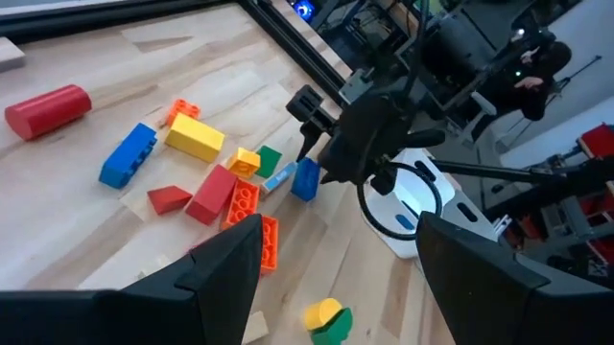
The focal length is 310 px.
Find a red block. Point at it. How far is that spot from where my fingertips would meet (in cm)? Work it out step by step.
Where the fingertips would meet: at (338, 229), depth ≈ 11.0 cm
Red block: at (212, 196), depth ≈ 33.9 cm
Forward = object depth - fingertip depth = 33.9 - 11.0 = 22.9 cm
Right of the fingertips ≈ -11.7 cm
Down from the fingertips ≈ 0.4 cm
Distance = √(forward² + right² + down²) = √(22.9² + (-11.7)² + 0.4²) = 25.7 cm
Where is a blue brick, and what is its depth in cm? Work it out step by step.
Location: (127, 158)
Opposite edges: (107, 184), (149, 128)
Apparent size = √((149 - 107)² + (184 - 128)²) = 70 px
Actual size ≈ 7.0 cm
Depth = focal length · actual size / apparent size = 310 · 7.0 / 70 = 31.0 cm
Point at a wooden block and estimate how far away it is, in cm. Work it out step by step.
Location: (193, 137)
Opposite edges: (170, 127), (219, 149)
Apparent size = √((219 - 170)² + (149 - 127)²) = 54 px
Actual size ≈ 6.0 cm
Depth = focal length · actual size / apparent size = 310 · 6.0 / 54 = 34.4 cm
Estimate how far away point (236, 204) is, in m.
0.36
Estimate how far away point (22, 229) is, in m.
0.25
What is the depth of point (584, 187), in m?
0.58
